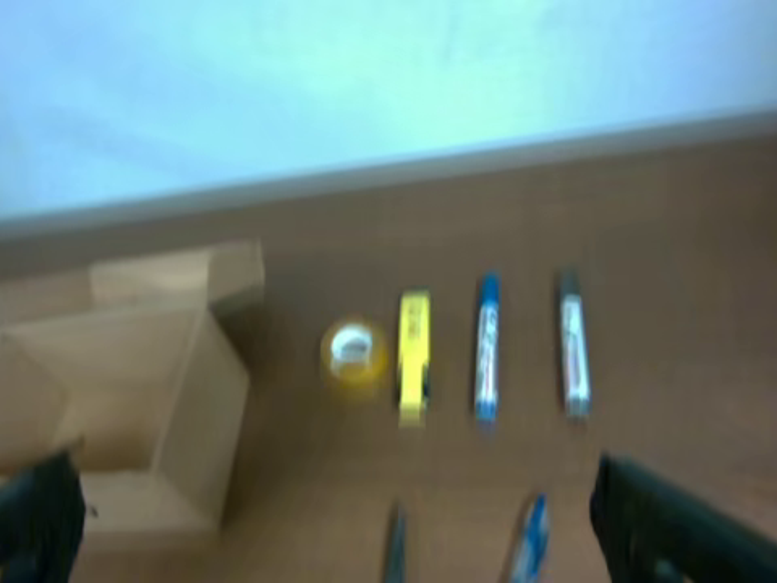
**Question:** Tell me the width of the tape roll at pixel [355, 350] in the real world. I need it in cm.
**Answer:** Looks like 5.7 cm.

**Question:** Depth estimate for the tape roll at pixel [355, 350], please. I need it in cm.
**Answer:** 45.3 cm or so.

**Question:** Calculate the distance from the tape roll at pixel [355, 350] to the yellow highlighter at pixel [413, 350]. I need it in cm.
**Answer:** Around 5.1 cm, point to point.

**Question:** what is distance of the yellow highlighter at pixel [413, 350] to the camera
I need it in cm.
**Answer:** 43.6 cm or so.

